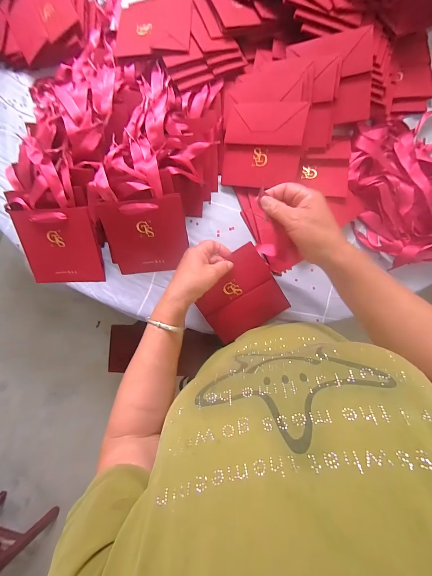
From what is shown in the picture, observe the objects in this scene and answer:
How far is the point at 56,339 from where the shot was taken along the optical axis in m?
1.425

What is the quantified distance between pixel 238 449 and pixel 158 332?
0.189 m

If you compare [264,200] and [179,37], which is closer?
[264,200]

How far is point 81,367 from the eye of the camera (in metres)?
1.403

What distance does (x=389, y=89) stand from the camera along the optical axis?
0.478 metres

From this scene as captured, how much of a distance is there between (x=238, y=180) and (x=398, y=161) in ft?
0.971

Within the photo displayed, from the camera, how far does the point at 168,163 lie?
0.449 metres

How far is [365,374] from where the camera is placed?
21.2 centimetres

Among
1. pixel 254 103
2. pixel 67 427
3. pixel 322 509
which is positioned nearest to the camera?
pixel 322 509

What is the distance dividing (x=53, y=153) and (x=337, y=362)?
1.772ft

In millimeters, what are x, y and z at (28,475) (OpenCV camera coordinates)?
(-1049, 1046, 1429)

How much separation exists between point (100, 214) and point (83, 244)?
0.078 metres

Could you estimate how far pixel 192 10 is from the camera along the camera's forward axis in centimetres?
51.3

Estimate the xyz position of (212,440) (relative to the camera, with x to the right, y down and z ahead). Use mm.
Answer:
(-3, 123, 205)

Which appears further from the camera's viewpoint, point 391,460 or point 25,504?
point 25,504

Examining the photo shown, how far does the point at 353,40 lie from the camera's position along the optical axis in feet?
1.461

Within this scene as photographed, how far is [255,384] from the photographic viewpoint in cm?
23.7

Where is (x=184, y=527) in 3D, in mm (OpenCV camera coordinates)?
(-21, 158, 168)

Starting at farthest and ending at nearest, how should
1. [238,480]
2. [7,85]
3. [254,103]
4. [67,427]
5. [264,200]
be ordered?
1. [67,427]
2. [7,85]
3. [254,103]
4. [264,200]
5. [238,480]

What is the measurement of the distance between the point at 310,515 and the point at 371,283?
0.239 m

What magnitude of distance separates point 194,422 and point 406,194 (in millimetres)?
508

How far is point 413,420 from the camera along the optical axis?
180mm
